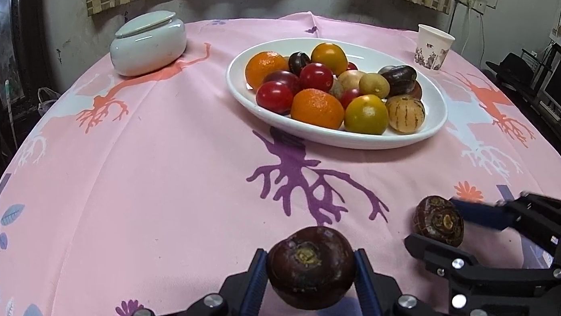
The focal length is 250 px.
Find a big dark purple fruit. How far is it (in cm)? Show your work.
Location: (310, 267)
Edges: (275, 290), (351, 247)
Size in pixels = sqrt((351 - 275)^2 + (290 - 247)^2) = 87 px
True size ≈ 4.0 cm
Distance = focal length * true size / size in pixels = 250 * 4.0 / 87 = 11.5 cm
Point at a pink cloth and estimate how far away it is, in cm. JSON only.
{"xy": [145, 191], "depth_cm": 16.3}
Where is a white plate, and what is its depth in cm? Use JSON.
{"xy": [368, 60], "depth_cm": 32.8}
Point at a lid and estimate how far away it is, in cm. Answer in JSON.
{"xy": [154, 18], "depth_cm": 25.5}
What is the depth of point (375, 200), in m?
0.184
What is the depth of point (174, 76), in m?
0.276
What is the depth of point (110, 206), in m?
0.148
